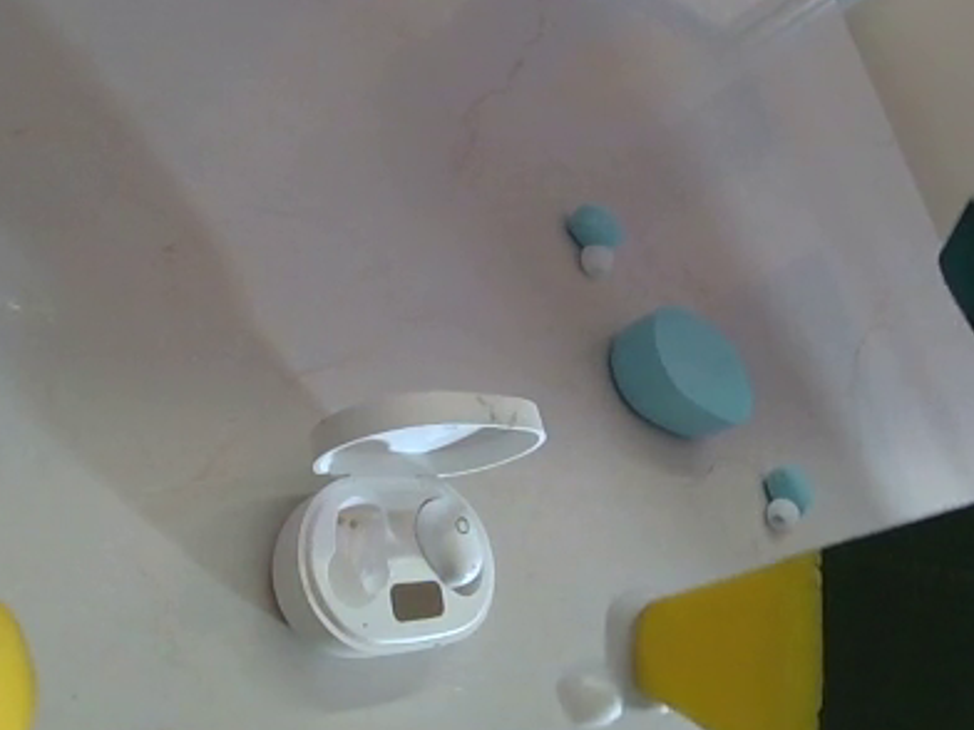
The gripper is, relative to the white plastic earbud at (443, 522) in this image, on the right.
Shifting the white charging case at (388, 448) onto where the white plastic earbud at (443, 522) is means going, along the camera's axes, 12 millimetres right, 20 millimetres down and 12 millimetres forward.
